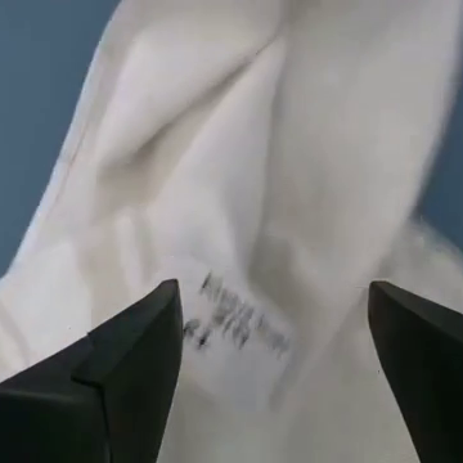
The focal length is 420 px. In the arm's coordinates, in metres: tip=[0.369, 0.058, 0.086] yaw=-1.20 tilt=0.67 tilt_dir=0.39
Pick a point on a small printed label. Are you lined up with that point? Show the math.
Small printed label: at (242, 327)
Spot straight below the gripper: (271, 322)
Offset right in the image ≈ -0.009 m
Offset up in the image ≈ -0.002 m
Image right, in the arm's axes = (cos(yaw), sin(yaw)) = (cos(-1.20), sin(-1.20)) = (0.362, -0.932)
Image up, in the arm's axes = (-sin(yaw), cos(yaw)) = (0.932, 0.362)
Move = offset right × image right + offset up × image up = -0.009 × (0.362, -0.932) + (-0.002) × (0.932, 0.362) = (-0.005, 0.008) m
Goal = tip + move = (0.369, 0.058) + (-0.005, 0.008) = (0.364, 0.066) m
Distance to move = √((-0.005)² + 0.008²) = 0.009 m
Lined up (within 0.02 m)? 0.009 < 0.02, so yes
